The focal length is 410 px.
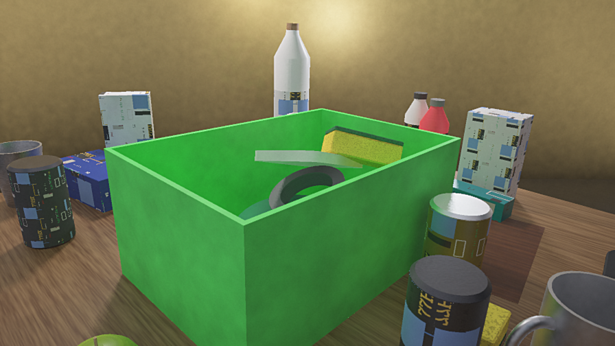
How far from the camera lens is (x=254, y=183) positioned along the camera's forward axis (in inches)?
25.80

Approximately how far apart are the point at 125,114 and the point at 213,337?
574 mm

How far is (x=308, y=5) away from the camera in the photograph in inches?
107.85

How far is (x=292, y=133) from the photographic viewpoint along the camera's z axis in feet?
2.254

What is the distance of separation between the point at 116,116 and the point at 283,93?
0.378m

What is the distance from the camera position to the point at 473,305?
31.4 centimetres

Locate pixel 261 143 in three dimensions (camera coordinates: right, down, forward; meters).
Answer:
(-0.072, -0.047, 0.643)

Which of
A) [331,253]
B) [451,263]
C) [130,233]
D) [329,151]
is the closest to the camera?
[451,263]

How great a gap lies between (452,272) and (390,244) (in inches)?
6.00

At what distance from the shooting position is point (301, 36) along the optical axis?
280.5 centimetres

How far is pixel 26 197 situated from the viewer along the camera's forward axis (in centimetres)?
54.8

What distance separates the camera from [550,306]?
1.117 ft

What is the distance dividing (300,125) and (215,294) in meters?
0.389

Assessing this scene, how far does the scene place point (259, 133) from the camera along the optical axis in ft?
2.079

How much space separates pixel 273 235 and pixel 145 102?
59.7 centimetres

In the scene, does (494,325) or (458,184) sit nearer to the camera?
(494,325)

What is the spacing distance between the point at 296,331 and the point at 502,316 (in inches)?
8.57

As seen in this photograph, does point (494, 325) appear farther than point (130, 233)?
No

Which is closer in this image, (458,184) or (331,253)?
(331,253)

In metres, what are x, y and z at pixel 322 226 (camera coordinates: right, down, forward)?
(0.014, 0.050, 0.382)

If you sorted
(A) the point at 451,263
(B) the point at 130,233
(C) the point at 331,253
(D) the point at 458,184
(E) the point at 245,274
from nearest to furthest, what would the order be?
(E) the point at 245,274 < (A) the point at 451,263 < (C) the point at 331,253 < (B) the point at 130,233 < (D) the point at 458,184

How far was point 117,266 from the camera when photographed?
54.9 centimetres

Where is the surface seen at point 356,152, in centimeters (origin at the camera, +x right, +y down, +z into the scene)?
(6.6, -2.7, 55.0)
